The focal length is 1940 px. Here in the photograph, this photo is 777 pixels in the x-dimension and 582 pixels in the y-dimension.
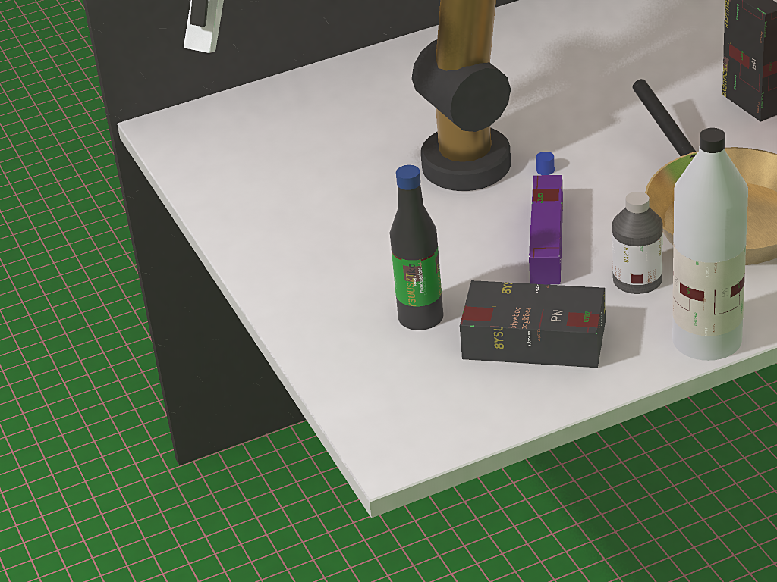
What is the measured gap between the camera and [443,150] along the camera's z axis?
2.779 meters

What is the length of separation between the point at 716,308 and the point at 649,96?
1.691 feet

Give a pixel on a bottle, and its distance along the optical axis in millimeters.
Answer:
[709,252], 2337 millimeters

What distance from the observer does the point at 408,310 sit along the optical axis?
2519 millimetres

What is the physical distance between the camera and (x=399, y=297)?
2.517 m

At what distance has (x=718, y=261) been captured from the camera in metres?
2.345

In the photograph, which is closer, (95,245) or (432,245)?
(432,245)

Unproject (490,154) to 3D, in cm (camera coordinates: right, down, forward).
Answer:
(14.6, -19.6, 278.1)

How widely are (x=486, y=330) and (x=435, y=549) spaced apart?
0.863m

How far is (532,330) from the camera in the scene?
2.429 meters

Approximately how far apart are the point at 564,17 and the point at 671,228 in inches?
23.84

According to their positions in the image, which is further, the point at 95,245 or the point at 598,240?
the point at 95,245

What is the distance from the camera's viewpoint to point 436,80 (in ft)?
8.858

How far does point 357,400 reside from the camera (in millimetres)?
2435

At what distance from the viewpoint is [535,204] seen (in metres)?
2.656

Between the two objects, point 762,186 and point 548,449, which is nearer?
point 548,449

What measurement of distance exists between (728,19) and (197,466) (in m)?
1.244

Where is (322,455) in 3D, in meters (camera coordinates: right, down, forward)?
(-0.117, 0.291, 3.420)
